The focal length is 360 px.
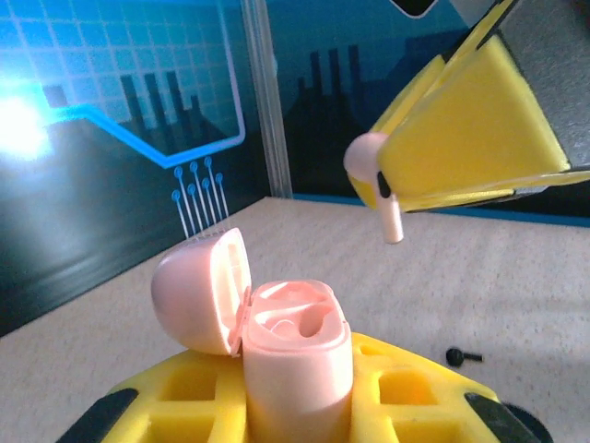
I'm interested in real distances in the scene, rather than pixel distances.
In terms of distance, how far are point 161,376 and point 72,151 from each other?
0.55 m

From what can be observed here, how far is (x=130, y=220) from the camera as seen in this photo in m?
0.59

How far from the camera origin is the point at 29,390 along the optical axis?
362 millimetres

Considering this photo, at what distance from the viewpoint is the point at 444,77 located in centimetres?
10.0

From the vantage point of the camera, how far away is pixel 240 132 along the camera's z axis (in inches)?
30.54

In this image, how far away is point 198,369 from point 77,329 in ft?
1.55

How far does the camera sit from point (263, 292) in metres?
0.09

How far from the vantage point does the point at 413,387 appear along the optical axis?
67mm

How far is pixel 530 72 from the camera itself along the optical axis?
0.08 m

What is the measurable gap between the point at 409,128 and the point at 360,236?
0.51 meters

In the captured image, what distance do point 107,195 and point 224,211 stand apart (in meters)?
0.25

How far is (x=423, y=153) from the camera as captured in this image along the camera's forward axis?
0.291 feet

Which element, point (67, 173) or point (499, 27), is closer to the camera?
point (499, 27)

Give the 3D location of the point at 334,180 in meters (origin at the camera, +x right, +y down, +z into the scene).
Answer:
(0.088, -0.091, 0.809)

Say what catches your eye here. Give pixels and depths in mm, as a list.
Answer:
- open charging case (297, 365): 57 mm

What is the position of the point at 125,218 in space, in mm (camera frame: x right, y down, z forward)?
(-276, -4, 584)

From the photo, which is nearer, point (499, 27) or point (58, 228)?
point (499, 27)

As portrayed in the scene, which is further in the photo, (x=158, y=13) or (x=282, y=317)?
(x=158, y=13)
